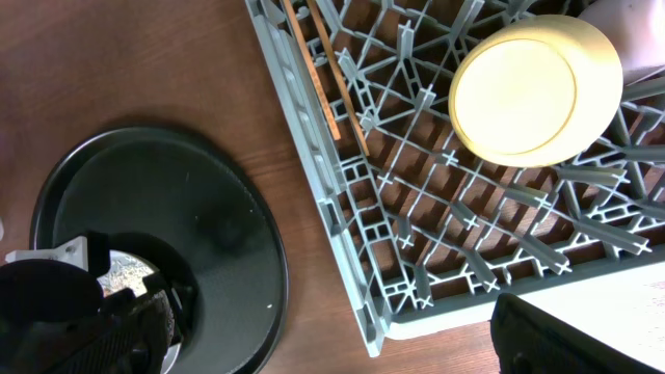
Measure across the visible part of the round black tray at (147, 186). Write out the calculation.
Actual span ~ 34.6 cm
Edge pixels: (72, 150), (279, 335)
Apparent span = sqrt((279 - 72)**2 + (335 - 150)**2) = 278 px
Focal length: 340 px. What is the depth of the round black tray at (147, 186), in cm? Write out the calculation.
Distance from the camera = focal length * actual span / apparent span = 340 * 34.6 / 278 = 42.3 cm
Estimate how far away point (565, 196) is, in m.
0.32
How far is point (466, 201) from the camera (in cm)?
34.8
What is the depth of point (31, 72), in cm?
44.5
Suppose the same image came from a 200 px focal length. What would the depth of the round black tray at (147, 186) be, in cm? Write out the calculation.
Distance from the camera = focal length * actual span / apparent span = 200 * 34.6 / 278 = 24.9 cm
